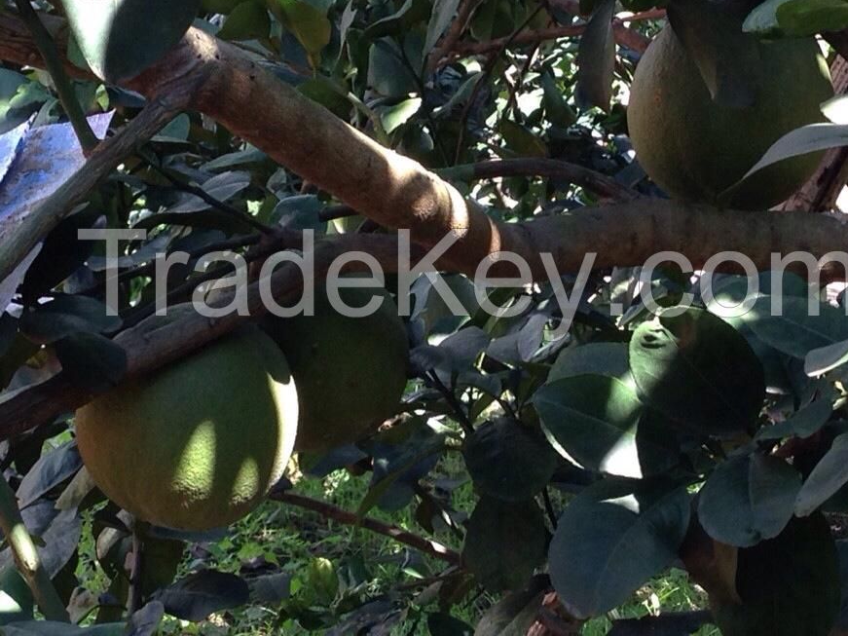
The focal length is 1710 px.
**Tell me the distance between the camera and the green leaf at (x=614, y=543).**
1076 millimeters

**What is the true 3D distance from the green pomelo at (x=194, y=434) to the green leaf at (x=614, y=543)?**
291 millimeters

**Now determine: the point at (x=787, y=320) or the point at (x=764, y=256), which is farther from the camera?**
the point at (x=764, y=256)

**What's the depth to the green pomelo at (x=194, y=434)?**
1147 millimeters

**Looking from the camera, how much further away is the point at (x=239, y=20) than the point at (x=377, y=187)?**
292 millimeters

